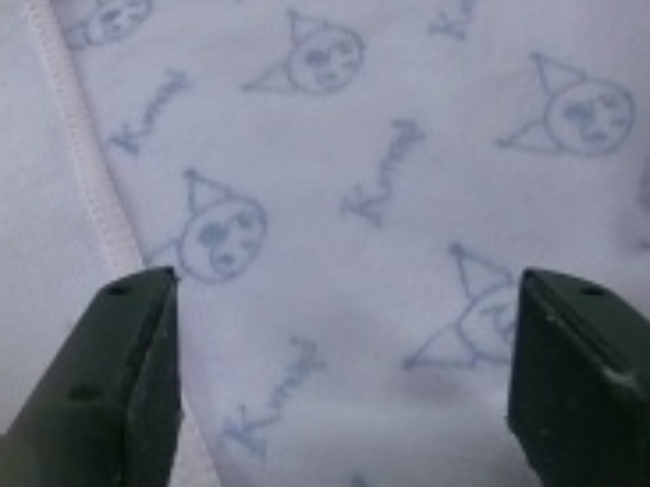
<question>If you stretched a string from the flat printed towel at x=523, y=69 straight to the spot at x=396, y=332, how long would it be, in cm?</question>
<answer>7.1 cm</answer>
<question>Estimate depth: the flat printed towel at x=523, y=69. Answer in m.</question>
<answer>0.174 m</answer>
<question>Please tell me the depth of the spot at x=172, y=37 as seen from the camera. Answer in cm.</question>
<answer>18.8 cm</answer>
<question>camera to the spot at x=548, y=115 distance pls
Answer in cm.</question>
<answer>16.9 cm</answer>
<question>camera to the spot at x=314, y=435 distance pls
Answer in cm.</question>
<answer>12.4 cm</answer>
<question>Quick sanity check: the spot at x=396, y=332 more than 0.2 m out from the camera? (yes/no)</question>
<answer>no</answer>
